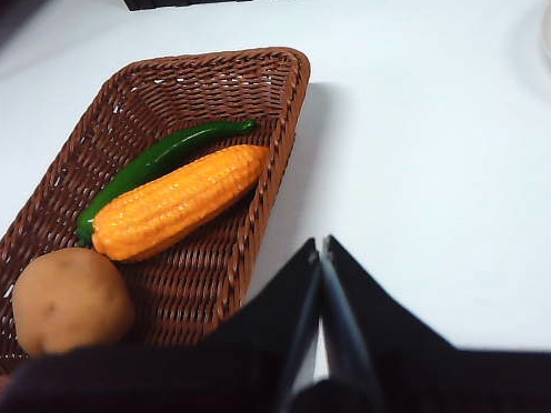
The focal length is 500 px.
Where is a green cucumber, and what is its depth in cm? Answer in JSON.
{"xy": [159, 163], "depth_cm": 41.1}
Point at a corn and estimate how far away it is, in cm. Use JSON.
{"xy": [178, 201], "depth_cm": 35.1}
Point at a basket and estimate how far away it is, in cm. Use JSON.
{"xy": [241, 244], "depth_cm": 29.9}
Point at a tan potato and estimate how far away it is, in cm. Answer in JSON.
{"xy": [72, 301], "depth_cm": 30.5}
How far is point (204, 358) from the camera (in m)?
0.06
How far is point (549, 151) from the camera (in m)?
0.37
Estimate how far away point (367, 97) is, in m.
0.46
